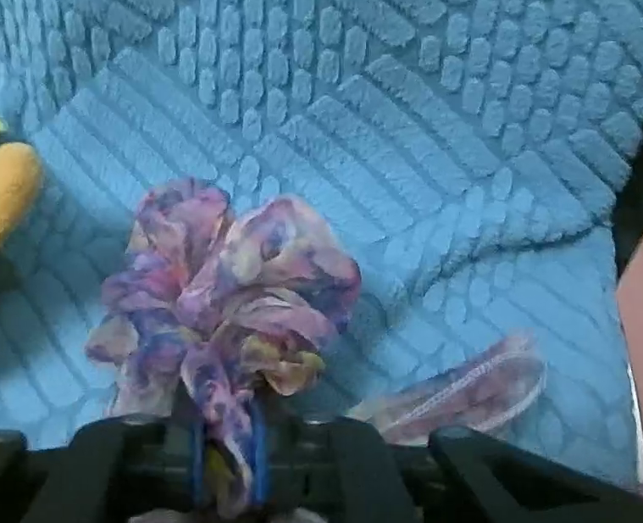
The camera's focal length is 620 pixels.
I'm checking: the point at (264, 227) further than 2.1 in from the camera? yes
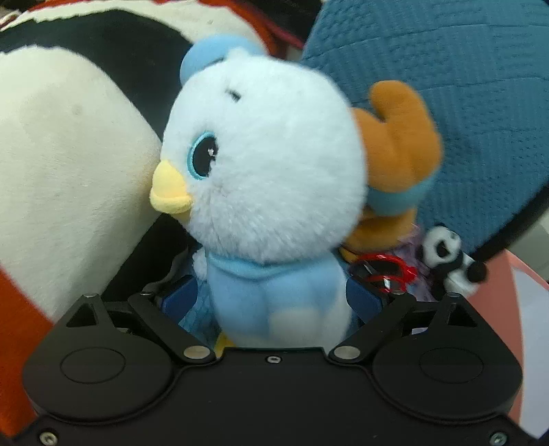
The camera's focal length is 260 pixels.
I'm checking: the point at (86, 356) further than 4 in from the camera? no
